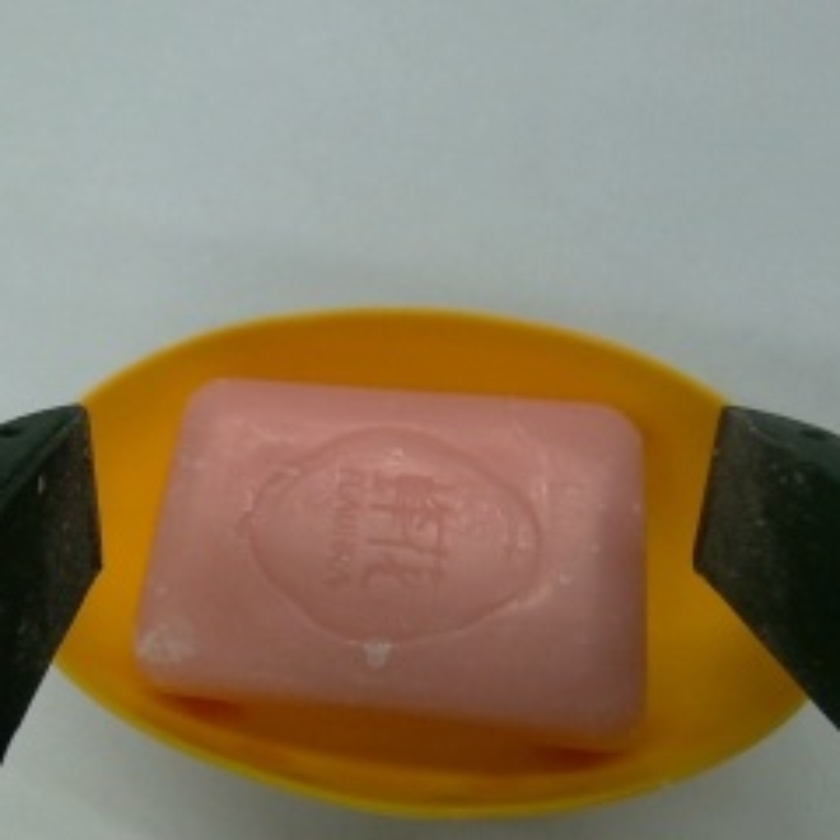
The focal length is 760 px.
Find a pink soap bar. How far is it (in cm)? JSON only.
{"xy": [393, 568], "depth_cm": 11.3}
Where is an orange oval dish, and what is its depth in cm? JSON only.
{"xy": [379, 761], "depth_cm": 11.3}
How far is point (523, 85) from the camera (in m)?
0.22
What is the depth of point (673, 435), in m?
0.12
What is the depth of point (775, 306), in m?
0.18
